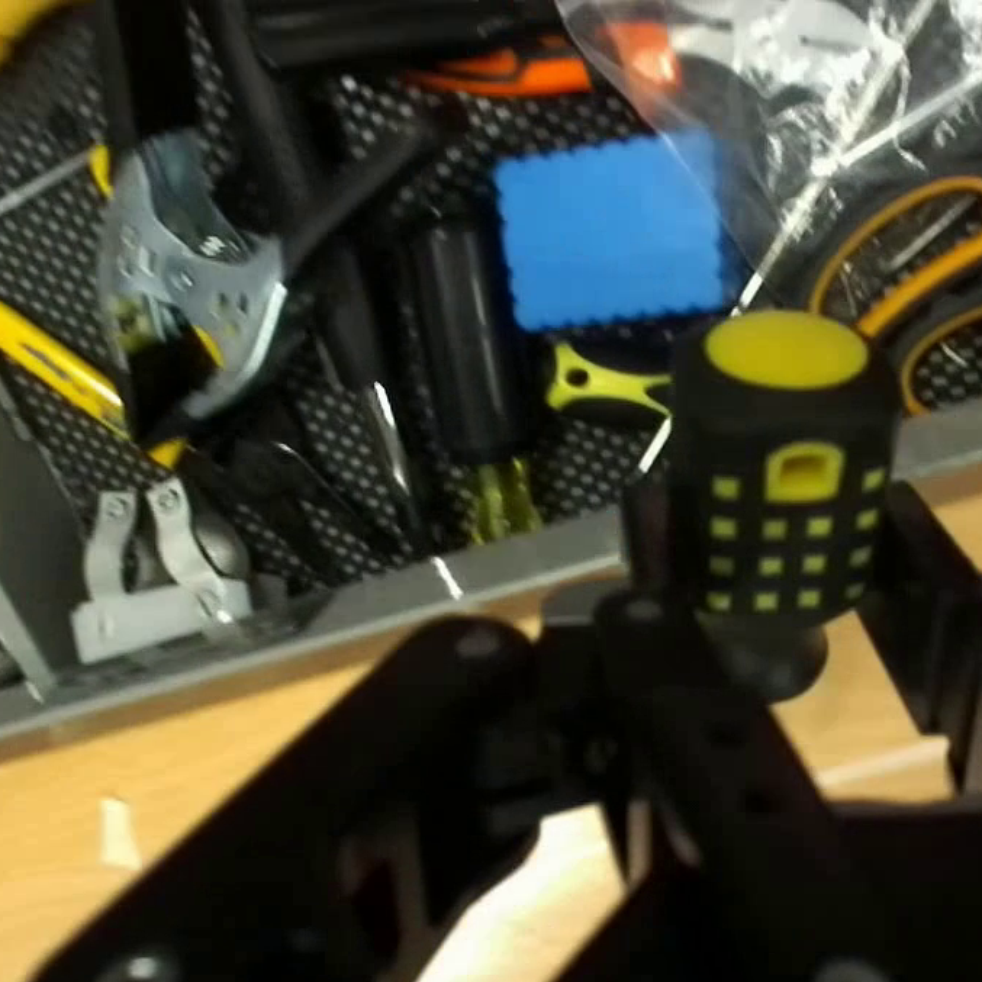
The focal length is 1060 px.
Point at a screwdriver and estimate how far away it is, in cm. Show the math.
Location: (781, 479)
Opposite edges: (775, 630), (791, 312)
Size in the image = √((791 − 775)² + (630 − 312)²) = 318 px
True size ≈ 4.6 cm
Depth = focal length × true size ÷ size in the image = 1060 × 4.6 ÷ 318 = 15.3 cm
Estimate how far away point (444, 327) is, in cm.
31.5
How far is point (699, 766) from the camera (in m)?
0.091
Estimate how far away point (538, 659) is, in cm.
12.5
